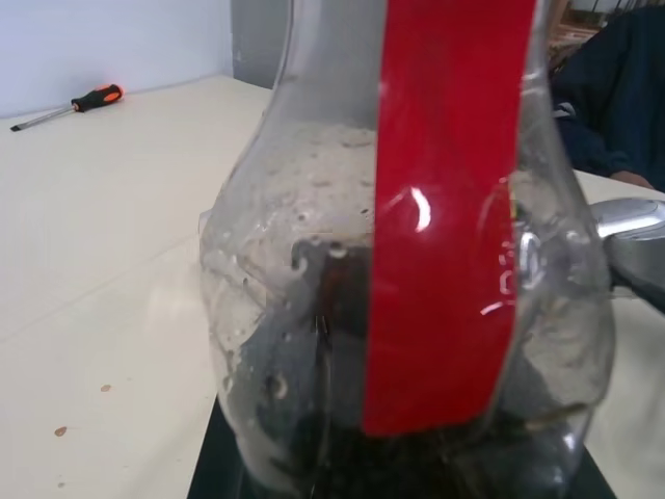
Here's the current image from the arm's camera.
Which sits closer to the camera, point column 407, row 307 or point column 154, row 429, in this frame?
Answer: point column 407, row 307
How much farther from the viewer is point column 102, row 105 than point column 81, row 469?
Answer: ~42.9 centimetres
Which sits in front relative to the camera, point column 293, row 307 or point column 43, row 405?
Answer: point column 293, row 307
Checking: how far is point column 584, row 67 from my camera right now?
Answer: ~86.9 centimetres
Distance from point column 154, row 429 to point column 293, row 307?
Answer: ~17.0 centimetres
Point column 102, row 105 and point column 584, row 67: distance?
Answer: ~94.5 centimetres
Distance, point column 407, row 307 to point column 43, row 405?
Answer: ~24.0 centimetres
